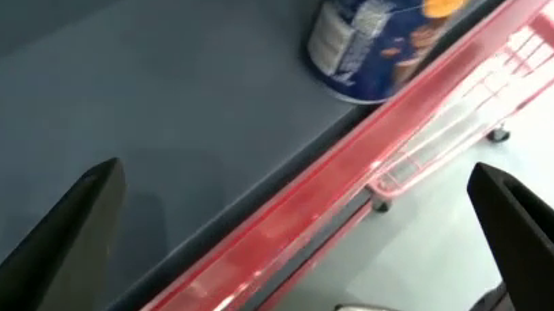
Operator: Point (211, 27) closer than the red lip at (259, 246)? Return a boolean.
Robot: false
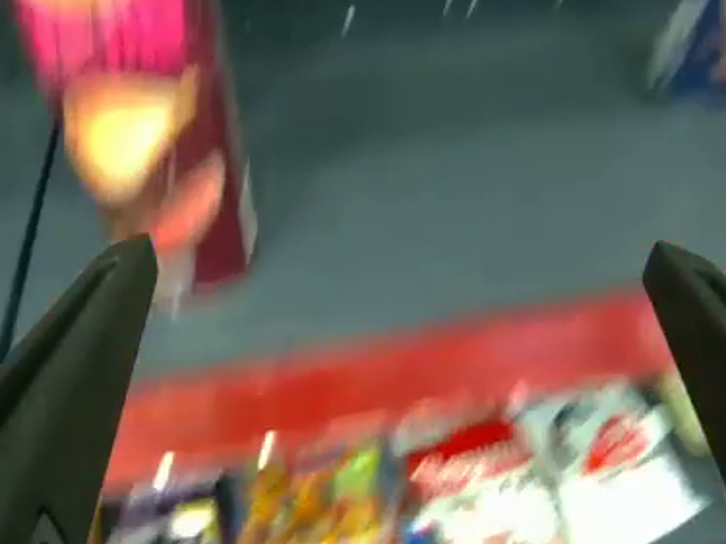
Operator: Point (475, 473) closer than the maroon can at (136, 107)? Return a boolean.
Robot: false
